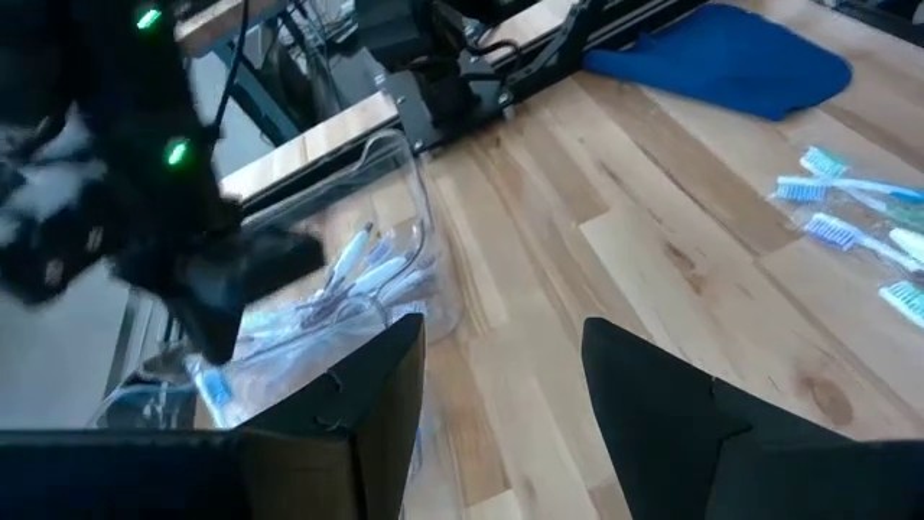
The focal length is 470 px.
**Question:** Estimate how far the toothbrush at [903, 295] sits to the left or right of the gripper tips. I need it in m. Use signs: + is left.
**Answer:** -0.257

**Question:** How much further along its pointing direction must the tool tip go to reach the level of the toothbrush at [903, 295], in m?
**Answer:** 0.164

